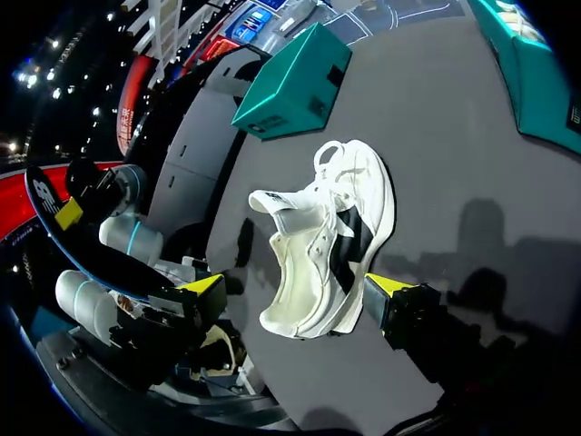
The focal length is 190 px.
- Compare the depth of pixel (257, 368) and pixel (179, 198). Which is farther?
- pixel (179, 198)
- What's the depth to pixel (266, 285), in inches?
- 16.8 in
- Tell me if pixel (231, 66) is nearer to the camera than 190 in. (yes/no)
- yes
